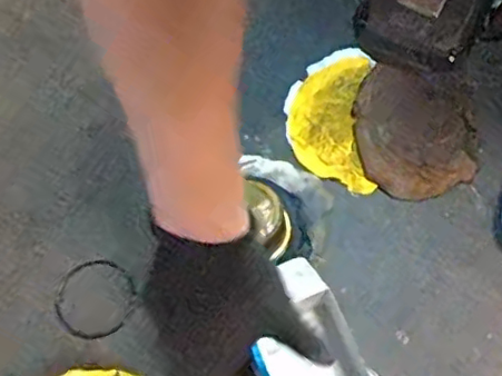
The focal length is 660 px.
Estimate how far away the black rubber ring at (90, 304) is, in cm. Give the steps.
Edges: (54, 300), (136, 300)
Physical span ~ 9.0 cm
Span in the image = 136 - 54 = 82 px
Depth = focal length * physical span / span in the image = 660 * 9.0 / 82 = 72.4 cm
